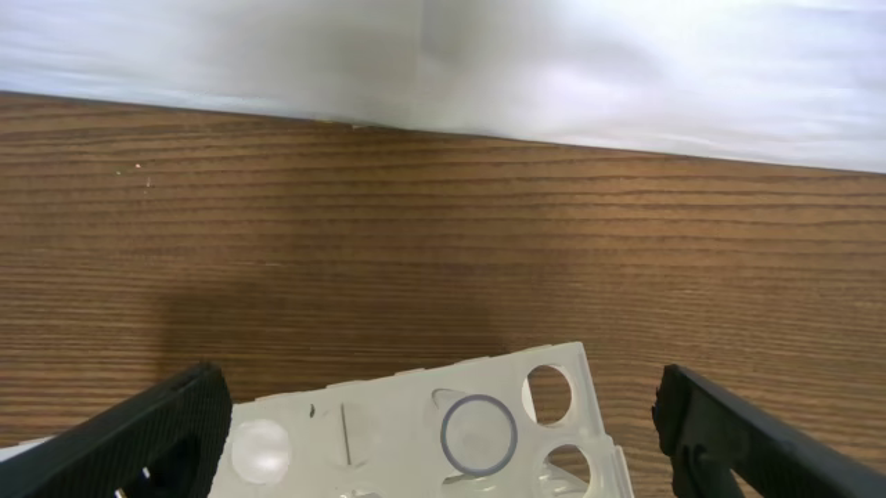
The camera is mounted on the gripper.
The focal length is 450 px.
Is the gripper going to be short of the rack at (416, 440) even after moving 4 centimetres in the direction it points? no
